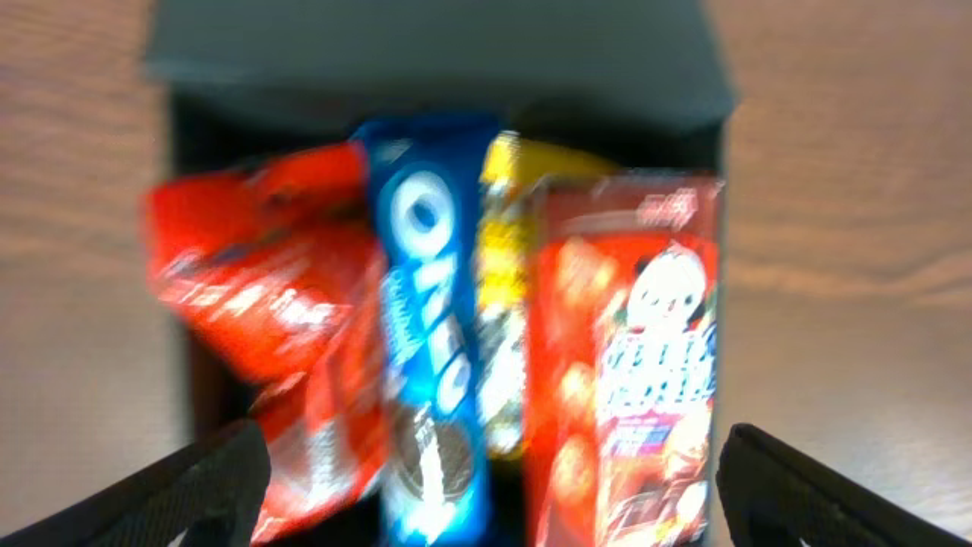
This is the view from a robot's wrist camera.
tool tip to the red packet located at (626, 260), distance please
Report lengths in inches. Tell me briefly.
Around 3.6 inches to the red packet located at (626, 260).
